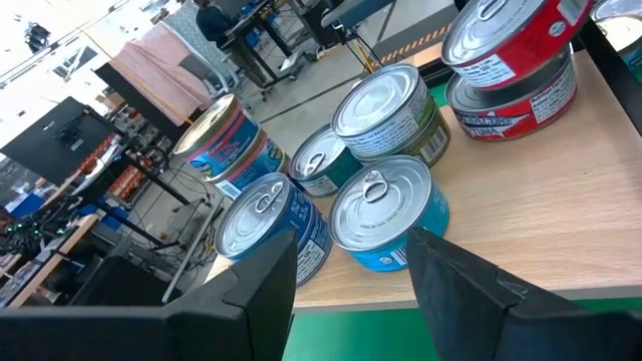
> Guess how far the shelf near (x=562, y=191) is from the lens.
0.19m.
> From the camera, how far is the spot at (x=409, y=89)?
0.24m.
> The spot at (x=379, y=42) is how far from the camera?
3.28m.
> What distance separates the spot at (x=300, y=272) from the camera?
0.27m.
> need distance the spot at (x=379, y=42) to the shelf near (x=562, y=191)
3.43m.
> Between the spot at (x=483, y=298) and the spot at (x=86, y=202), how far is it?
3.29m.
> In the actual world, the spot at (x=300, y=80) is how far from the spot at (x=463, y=300)?
4.39m.
